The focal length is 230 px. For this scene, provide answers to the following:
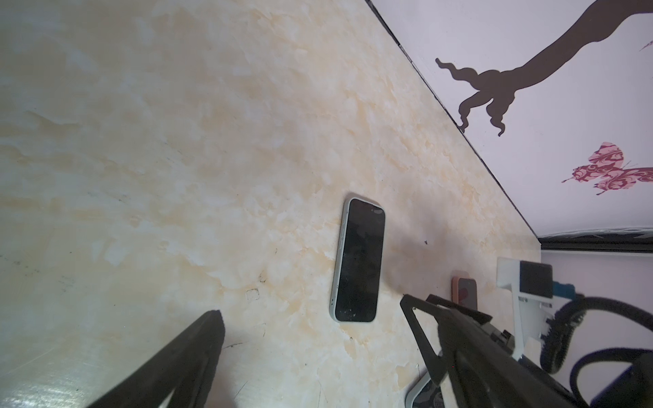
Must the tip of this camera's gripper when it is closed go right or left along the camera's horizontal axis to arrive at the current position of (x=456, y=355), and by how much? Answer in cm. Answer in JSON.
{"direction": "right", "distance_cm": 4.9}

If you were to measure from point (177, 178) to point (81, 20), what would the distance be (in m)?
0.140

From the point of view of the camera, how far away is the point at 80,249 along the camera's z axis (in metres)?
0.171

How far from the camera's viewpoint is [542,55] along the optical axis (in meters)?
0.420

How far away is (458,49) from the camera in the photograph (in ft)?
1.502

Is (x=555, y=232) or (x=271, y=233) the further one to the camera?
(x=555, y=232)

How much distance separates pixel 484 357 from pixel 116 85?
0.977ft

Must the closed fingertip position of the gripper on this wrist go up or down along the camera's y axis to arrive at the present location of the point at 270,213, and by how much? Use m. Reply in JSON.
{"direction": "up", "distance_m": 0.030}

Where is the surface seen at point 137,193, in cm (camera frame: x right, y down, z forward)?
(-16.4, 0.0, 19.4)

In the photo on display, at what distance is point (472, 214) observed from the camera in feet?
1.705

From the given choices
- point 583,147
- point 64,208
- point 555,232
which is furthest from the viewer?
point 555,232

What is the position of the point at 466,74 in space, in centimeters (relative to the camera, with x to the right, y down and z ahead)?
(29.1, -23.9, 48.9)

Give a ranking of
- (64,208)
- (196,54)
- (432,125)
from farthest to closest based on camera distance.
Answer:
1. (432,125)
2. (196,54)
3. (64,208)

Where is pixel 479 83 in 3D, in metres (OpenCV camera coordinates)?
(0.323, -0.223, 0.495)

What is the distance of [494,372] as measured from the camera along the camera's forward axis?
0.228 ft

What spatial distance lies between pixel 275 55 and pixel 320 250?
23.8cm

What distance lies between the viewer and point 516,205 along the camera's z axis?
28.56 inches

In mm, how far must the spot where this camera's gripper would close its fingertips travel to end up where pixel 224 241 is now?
168

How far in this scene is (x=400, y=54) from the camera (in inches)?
17.69

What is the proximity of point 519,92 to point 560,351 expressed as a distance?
0.468m

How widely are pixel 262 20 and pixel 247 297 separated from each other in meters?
0.307

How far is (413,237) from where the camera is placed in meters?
0.391

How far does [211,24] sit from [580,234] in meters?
1.093

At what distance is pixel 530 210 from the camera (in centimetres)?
72.4

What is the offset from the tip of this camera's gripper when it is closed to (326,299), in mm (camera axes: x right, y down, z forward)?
(-4, 71, 188)

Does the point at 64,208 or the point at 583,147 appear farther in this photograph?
the point at 583,147

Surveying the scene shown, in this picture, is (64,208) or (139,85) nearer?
(64,208)
